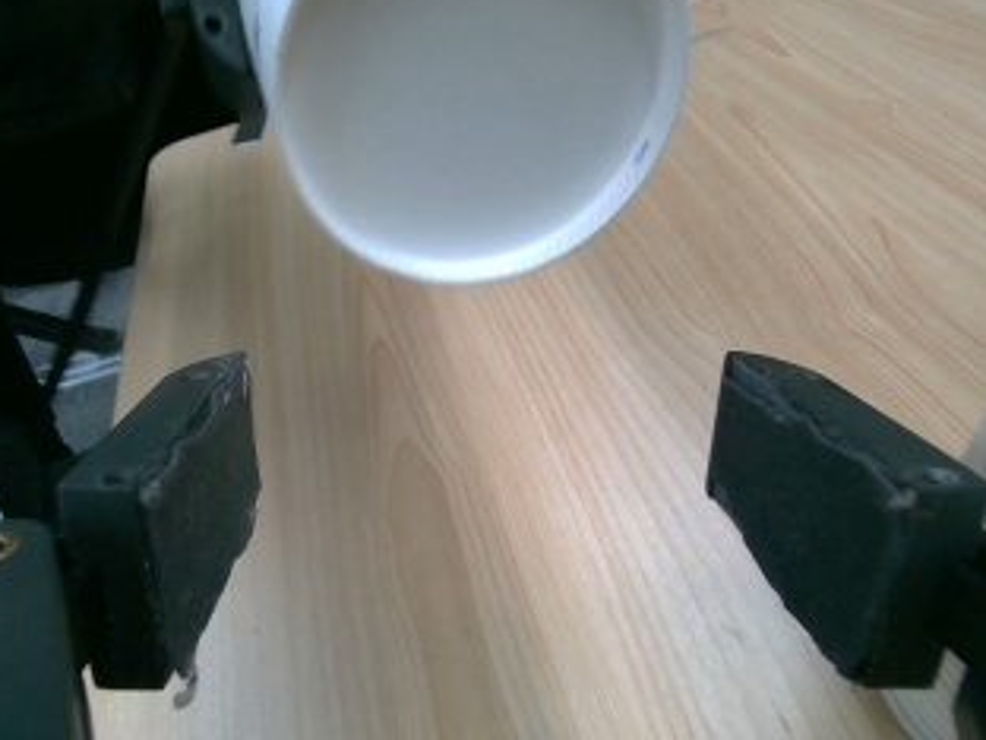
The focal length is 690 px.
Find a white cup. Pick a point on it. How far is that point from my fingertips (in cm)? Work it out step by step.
Where the fingertips would meet: pixel (482, 400), depth: about 11.2 cm
White cup: pixel (472, 99), depth: about 10.8 cm
Forward = object depth - fingertip depth = 10.8 - 11.2 = -0.4 cm
Right of the fingertips: about -0.2 cm
Down from the fingertips: about -4.8 cm
Distance = sqrt(forward^2 + right^2 + down^2) = sqrt((-0.4)^2 + (-0.2)^2 + (-4.8)^2) = 4.8 cm
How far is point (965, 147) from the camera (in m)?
0.322
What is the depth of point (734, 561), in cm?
21.4
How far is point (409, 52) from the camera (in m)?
0.102
